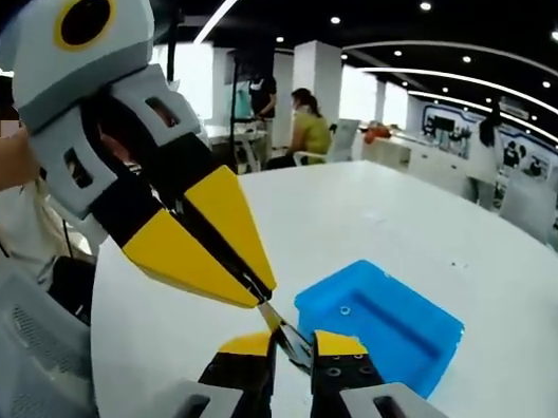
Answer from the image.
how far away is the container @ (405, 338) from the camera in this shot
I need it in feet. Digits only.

0.7

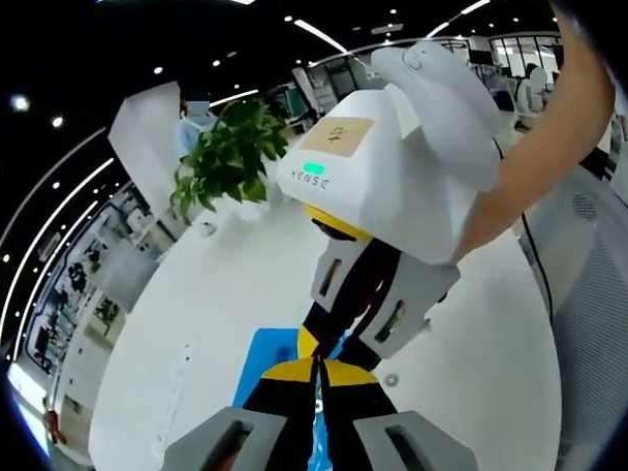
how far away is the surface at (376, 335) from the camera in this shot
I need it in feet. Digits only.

0.4

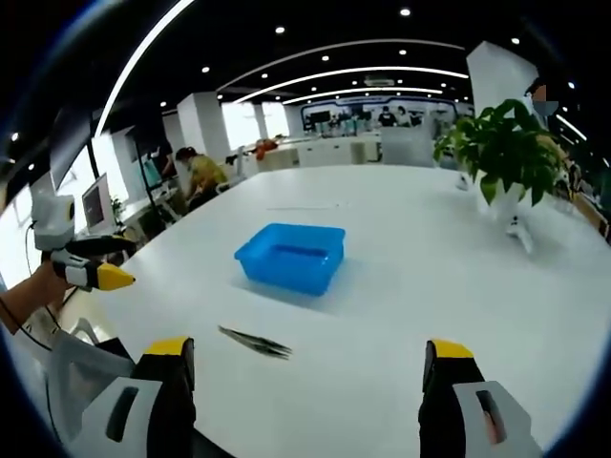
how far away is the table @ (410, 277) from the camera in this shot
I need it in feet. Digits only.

1.0

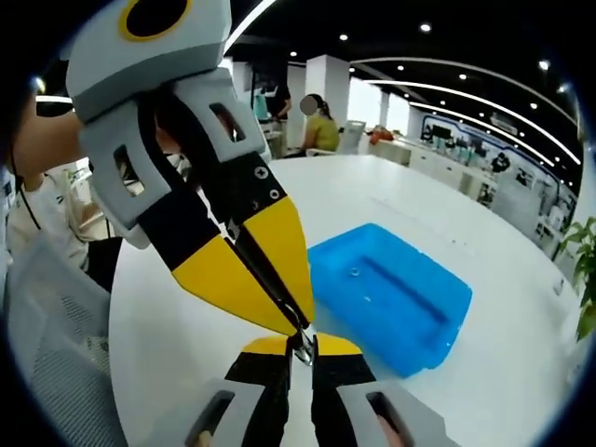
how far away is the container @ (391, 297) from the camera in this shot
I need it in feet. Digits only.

0.7

